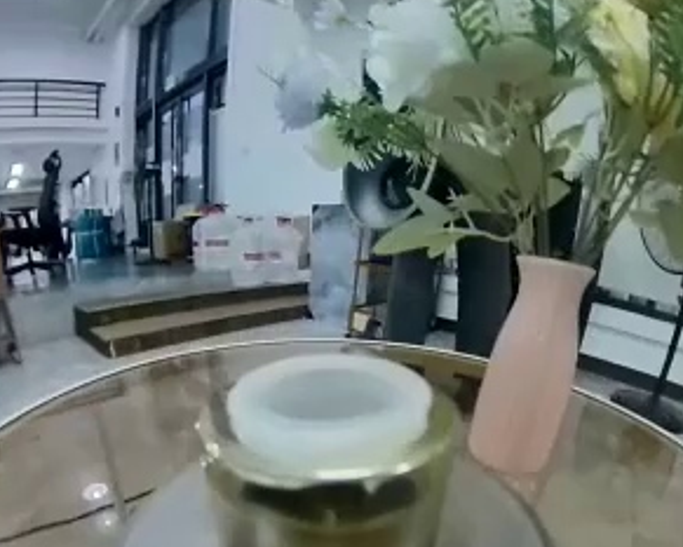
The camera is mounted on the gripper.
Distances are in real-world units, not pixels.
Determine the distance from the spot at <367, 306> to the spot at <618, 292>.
62.3 inches
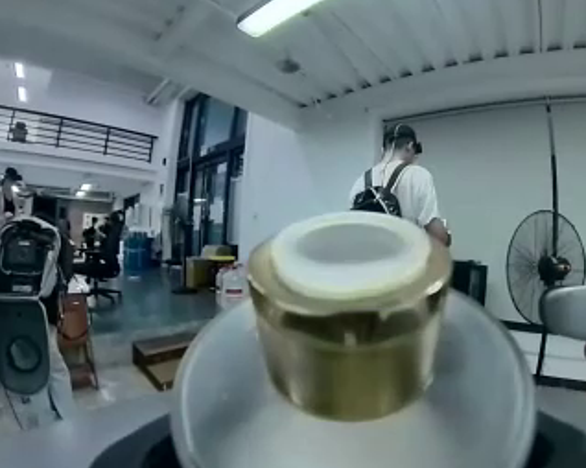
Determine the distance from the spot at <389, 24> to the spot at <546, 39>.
51.4 inches
